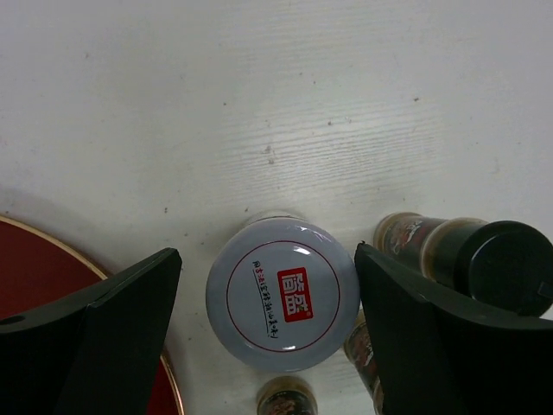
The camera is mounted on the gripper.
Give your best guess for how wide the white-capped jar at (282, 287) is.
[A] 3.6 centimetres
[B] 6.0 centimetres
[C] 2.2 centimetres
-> B
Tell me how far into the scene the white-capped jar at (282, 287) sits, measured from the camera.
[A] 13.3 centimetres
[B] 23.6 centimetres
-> A
